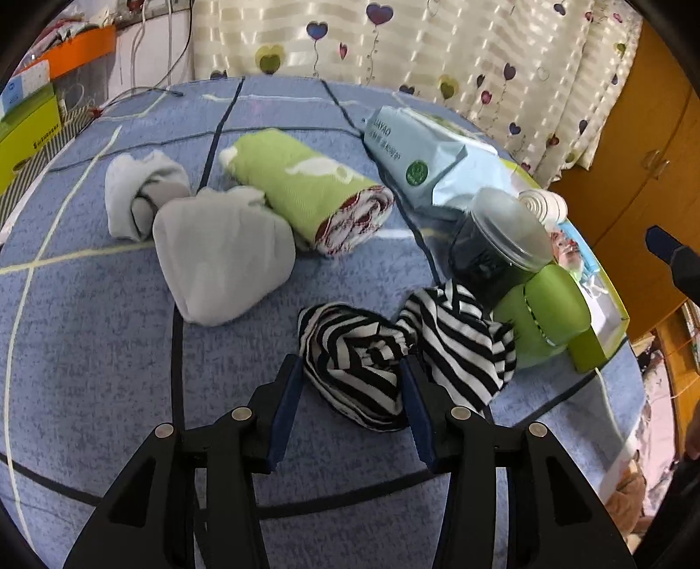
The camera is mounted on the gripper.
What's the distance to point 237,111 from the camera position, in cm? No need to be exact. approx. 27 cm
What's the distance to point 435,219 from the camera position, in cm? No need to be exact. approx. 22 cm
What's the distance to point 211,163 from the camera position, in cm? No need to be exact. approx. 20 cm
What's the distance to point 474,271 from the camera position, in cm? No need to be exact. approx. 17 cm
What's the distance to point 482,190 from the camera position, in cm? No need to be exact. approx. 16 cm
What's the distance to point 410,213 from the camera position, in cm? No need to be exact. approx. 21 cm
